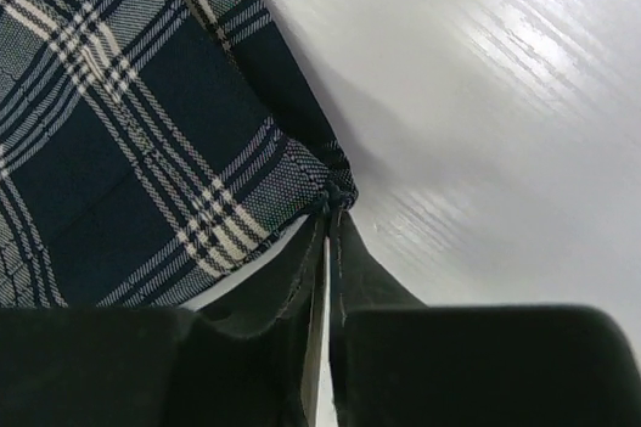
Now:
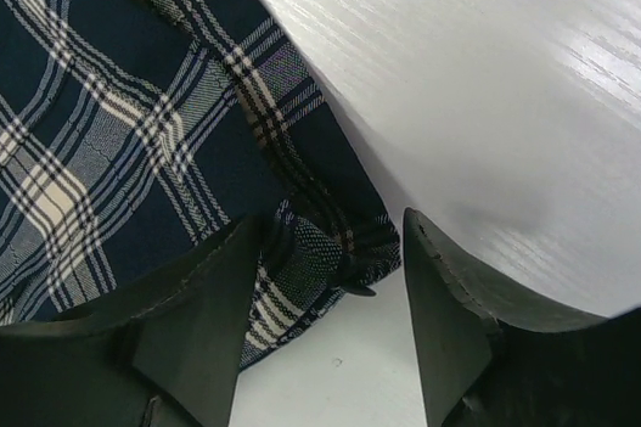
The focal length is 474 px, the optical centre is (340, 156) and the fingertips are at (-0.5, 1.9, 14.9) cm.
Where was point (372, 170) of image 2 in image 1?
[320, 96]
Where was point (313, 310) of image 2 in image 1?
[276, 232]
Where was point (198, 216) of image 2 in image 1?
[142, 139]
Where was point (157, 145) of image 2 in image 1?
[79, 61]
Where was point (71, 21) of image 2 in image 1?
out of view
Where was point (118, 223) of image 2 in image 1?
[30, 150]
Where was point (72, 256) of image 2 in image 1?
out of view
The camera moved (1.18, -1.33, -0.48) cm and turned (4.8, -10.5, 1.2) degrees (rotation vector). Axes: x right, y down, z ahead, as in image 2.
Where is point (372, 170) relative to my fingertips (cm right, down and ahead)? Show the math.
Same point in image 1: (320, 96)
Lens distortion: small
Without the rotation = (320, 96) rotated by (-4.8, 10.5, -1.2) degrees = (406, 135)
Shift in y = 135 - 170 = -35 px
Pixels from centre = 135 - 156 = -21 px
Depth = (focal length * move down - pixels from centre * move ahead) / shift = (474 * (-1.33) - (-21) * (-0.48)) / (-35) = (-630.42 - 10.08) / (-35) = -640.5 / (-35) = 18.3 cm
Right of the camera = (x - centre x) * depth / focal length = (372 - 340) * 18.3 / 474 = 1.2 cm
Down from the camera = (y - centre y) * depth / focal length = (170 - 156) * 18.3 / 474 = 0.5 cm
From the fingertips = (right, down, depth) - fingertips = (1.2, 0.5, 18.3) - (-0.5, 1.9, 14.9) = (1.7, -1.4, 3.4) cm
Between the fingers? no
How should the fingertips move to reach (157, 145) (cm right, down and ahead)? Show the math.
Same point in image 1: (79, 61)
Lens distortion: small
Without the rotation = (79, 61) rotated by (-4.8, 10.5, -1.2) degrees = (184, 112)
Shift in y = 112 - 145 = -33 px
Pixels from centre = 112 - 156 = -44 px
Depth = (focal length * move down - pixels from centre * move ahead) / shift = (474 * (-1.33) - (-44) * (-0.48)) / (-33) = (-630.42 - 21.12) / (-33) = -651.54 / (-33) = 19.7 cm
Right of the camera = (x - centre x) * depth / focal length = (157 - 340) * 19.7 / 474 = -7.6 cm
Down from the camera = (y - centre y) * depth / focal length = (145 - 156) * 19.7 / 474 = -0.5 cm
From the fingertips = (right, down, depth) - fingertips = (-7.6, -0.5, 19.7) - (-0.5, 1.9, 14.9) = (-7.1, -2.4, 4.8) cm
Between the fingers? no
